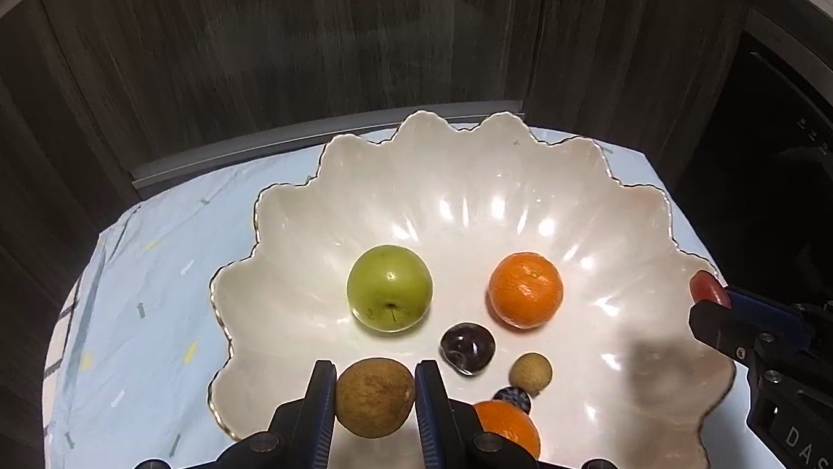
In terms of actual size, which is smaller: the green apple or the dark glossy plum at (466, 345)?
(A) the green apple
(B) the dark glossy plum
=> B
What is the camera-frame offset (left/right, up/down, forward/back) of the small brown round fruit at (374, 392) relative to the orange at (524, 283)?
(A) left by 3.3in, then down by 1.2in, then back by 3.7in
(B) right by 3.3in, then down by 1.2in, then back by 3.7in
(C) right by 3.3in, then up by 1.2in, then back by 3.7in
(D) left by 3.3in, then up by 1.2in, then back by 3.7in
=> A
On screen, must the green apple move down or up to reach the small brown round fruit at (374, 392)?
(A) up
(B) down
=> B
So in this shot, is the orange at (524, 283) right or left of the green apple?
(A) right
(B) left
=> A
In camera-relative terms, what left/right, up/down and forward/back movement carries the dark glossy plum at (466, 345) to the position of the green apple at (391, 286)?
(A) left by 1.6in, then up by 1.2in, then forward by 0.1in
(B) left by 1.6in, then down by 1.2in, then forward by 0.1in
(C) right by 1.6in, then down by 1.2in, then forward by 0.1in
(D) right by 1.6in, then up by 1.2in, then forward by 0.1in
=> A
